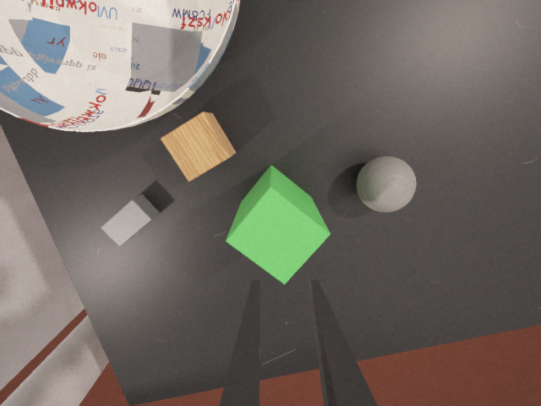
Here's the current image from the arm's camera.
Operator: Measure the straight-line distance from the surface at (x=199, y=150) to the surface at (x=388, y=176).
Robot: about 0.178 metres
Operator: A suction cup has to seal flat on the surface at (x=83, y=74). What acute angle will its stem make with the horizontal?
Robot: about 50 deg
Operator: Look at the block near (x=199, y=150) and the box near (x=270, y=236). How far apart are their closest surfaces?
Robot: about 0.038 metres
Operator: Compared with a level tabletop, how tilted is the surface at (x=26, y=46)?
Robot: about 48 deg
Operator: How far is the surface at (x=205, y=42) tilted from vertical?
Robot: about 45 deg
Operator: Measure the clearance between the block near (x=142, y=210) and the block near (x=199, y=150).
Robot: about 0.066 metres
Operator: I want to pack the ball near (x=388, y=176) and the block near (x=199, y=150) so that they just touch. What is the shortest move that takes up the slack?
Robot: about 0.129 metres
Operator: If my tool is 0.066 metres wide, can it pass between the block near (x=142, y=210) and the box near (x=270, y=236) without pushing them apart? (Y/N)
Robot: Y
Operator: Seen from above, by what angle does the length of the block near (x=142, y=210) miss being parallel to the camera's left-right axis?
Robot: about 39 deg
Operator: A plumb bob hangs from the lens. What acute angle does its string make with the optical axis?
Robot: about 15 deg
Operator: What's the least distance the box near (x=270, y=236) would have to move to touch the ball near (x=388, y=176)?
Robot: about 0.046 metres
